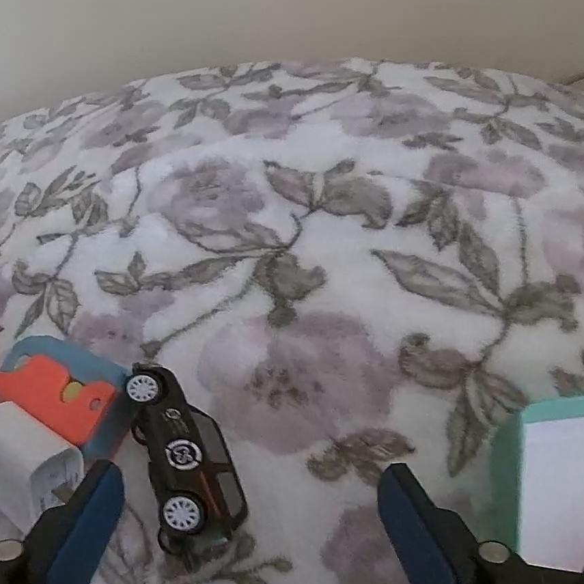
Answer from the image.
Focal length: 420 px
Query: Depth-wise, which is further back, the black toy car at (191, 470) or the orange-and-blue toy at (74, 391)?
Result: the orange-and-blue toy
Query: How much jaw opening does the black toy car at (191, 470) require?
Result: 2.6 centimeters wide.
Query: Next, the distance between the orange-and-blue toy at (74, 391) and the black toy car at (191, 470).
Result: Looks like 6.7 centimeters.
